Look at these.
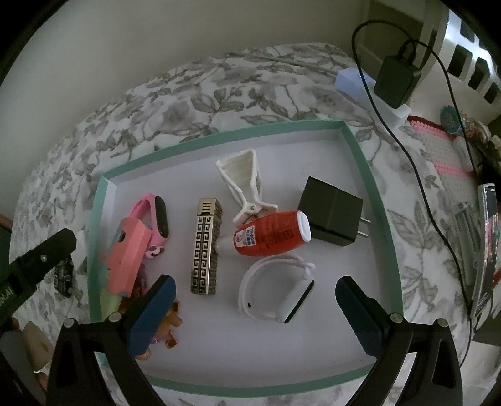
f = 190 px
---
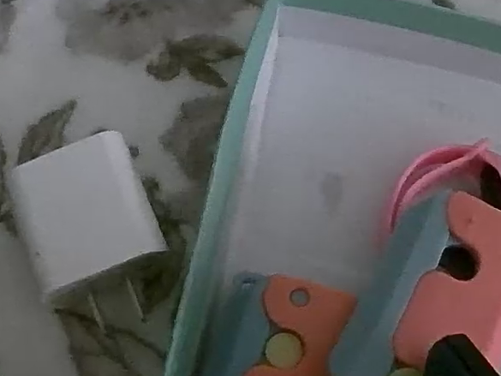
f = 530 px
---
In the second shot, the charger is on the left.
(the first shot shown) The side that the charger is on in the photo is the right.
